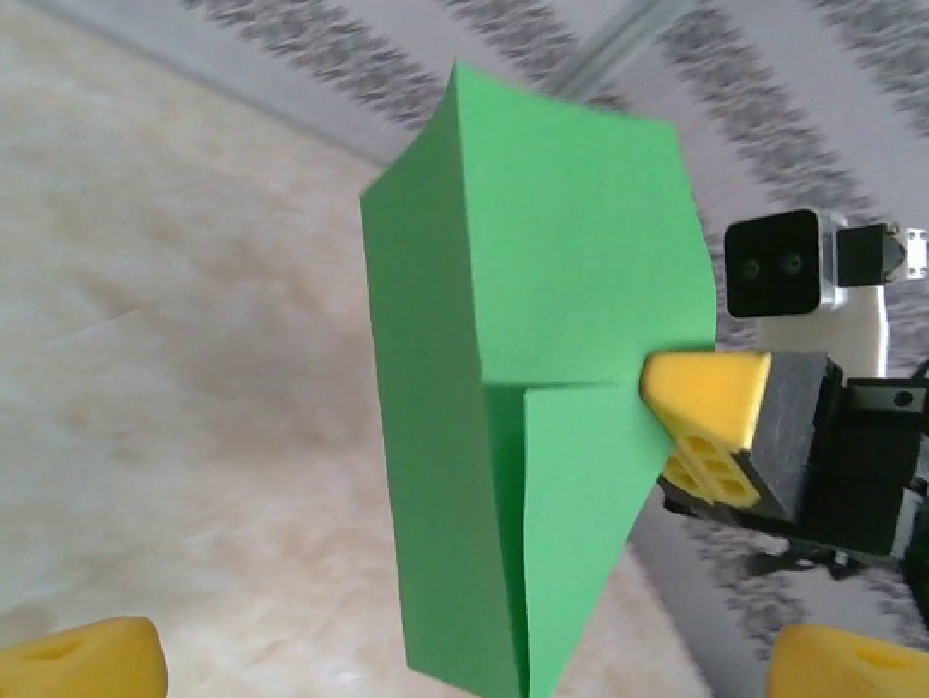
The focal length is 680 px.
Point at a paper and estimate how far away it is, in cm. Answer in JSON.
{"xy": [525, 438], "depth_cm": 18.3}
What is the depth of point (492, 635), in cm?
19.0
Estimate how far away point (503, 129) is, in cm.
20.6
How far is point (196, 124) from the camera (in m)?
0.534
